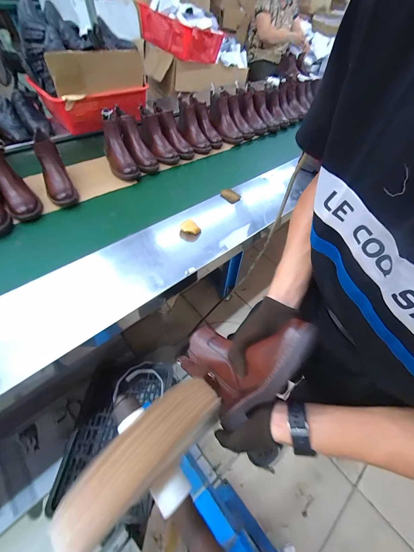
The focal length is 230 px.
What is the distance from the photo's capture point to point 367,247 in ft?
0.782

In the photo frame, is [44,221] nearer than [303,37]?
Yes

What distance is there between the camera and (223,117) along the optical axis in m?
1.099

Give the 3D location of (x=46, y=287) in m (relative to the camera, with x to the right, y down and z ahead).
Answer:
(-0.397, 0.026, 0.600)

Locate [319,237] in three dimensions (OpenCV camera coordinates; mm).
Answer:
(153, -53, 302)

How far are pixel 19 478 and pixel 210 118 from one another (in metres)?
1.727

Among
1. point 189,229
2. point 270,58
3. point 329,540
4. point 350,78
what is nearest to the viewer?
point 350,78

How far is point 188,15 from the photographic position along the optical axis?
1116 mm

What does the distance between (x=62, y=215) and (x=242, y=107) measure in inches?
38.57

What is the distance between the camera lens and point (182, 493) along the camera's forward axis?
32.8 cm

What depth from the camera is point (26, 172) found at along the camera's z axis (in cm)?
102.8

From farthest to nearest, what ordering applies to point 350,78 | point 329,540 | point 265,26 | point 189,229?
point 265,26
point 329,540
point 189,229
point 350,78

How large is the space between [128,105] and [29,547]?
69.98 inches

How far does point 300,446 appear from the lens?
0.307 meters

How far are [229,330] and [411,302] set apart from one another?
1.155 meters

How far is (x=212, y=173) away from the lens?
110.1cm

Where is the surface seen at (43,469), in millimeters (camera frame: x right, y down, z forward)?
(-652, 775, 991)

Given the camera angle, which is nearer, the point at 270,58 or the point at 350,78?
the point at 350,78

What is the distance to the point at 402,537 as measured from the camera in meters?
0.882

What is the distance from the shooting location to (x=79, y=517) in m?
0.252

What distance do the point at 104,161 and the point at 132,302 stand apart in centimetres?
71.2

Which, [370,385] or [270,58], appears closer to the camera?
[370,385]

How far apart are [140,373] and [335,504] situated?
949 millimetres
